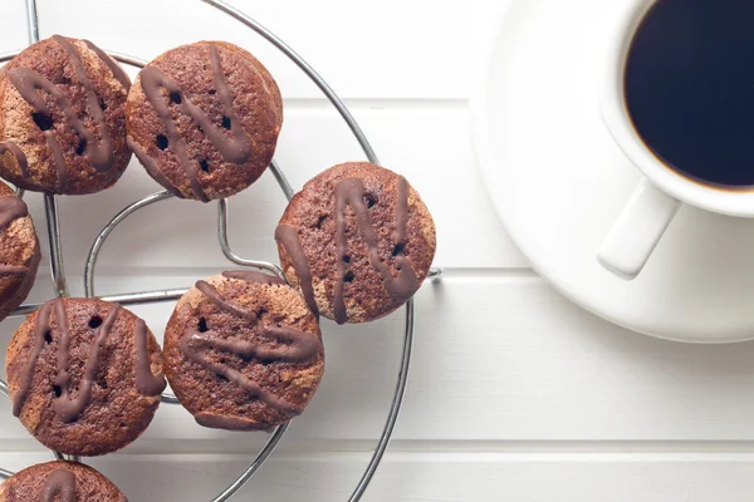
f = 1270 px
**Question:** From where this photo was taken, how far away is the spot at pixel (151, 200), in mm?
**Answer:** I'd estimate 406 millimetres.

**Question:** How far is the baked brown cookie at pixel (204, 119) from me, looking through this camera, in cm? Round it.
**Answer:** Around 37 centimetres.

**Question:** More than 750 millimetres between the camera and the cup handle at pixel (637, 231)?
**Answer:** Nope

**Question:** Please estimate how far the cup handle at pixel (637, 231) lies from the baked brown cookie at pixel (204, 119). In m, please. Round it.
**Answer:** Around 0.13 metres, point to point.

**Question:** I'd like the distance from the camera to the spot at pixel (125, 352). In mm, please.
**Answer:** It's roughly 377 millimetres from the lens.

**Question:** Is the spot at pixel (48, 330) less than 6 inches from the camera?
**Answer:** Nope

